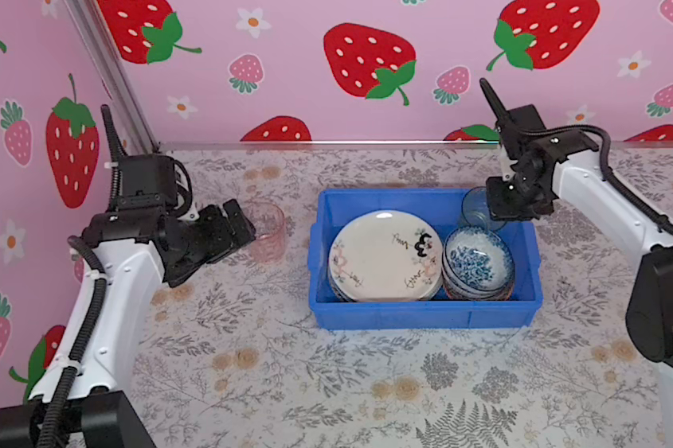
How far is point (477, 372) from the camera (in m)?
0.924
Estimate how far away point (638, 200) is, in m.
0.646
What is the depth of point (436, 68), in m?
1.148
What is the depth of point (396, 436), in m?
0.866
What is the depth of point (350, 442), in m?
0.860
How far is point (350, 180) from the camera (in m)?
1.182
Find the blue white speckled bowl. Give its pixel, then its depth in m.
(476, 263), 0.957 m
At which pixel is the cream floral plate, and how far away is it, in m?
(377, 256), 1.022 m
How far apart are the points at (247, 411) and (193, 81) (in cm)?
63.6
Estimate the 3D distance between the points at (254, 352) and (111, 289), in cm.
45.7
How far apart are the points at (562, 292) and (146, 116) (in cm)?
90.2
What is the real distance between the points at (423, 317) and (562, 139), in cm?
39.6
